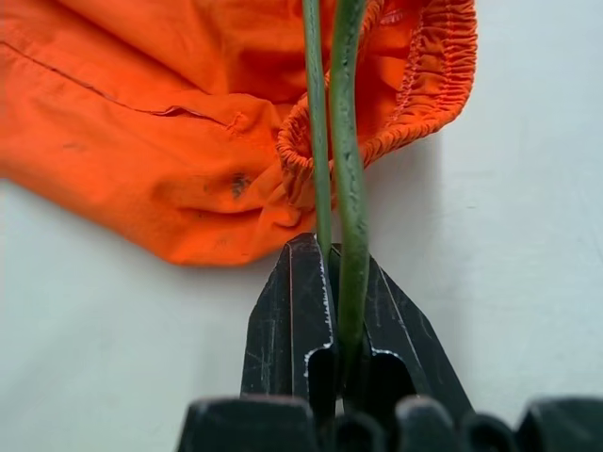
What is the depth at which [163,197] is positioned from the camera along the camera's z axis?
0.450 feet

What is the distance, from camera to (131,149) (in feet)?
0.487

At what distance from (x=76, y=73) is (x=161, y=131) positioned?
56 mm

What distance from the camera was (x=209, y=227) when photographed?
13.3cm

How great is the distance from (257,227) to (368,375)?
0.068 metres

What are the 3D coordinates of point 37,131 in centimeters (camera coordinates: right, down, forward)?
(-10.9, -3.9, 15.4)

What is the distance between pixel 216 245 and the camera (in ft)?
0.424

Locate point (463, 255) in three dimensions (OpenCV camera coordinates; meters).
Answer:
(0.062, 0.012, 0.141)

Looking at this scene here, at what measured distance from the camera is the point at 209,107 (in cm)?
14.9

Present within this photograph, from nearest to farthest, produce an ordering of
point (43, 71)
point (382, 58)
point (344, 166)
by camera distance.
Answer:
point (344, 166) < point (382, 58) < point (43, 71)

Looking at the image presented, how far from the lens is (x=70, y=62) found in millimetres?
170

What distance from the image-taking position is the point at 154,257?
0.461ft

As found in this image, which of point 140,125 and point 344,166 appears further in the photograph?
point 140,125

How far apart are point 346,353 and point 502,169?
129 millimetres

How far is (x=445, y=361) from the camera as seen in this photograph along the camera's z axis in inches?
2.33

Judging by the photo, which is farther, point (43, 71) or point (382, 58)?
point (43, 71)

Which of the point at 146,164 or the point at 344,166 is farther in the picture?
the point at 146,164

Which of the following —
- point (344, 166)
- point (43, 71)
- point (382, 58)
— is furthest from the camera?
point (43, 71)

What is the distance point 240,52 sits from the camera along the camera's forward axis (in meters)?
0.155

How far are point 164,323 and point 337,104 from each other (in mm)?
105

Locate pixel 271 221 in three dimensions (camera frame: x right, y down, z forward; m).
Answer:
(-0.008, -0.001, 0.117)

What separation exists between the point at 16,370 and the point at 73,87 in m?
0.118

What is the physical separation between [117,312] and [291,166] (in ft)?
0.301
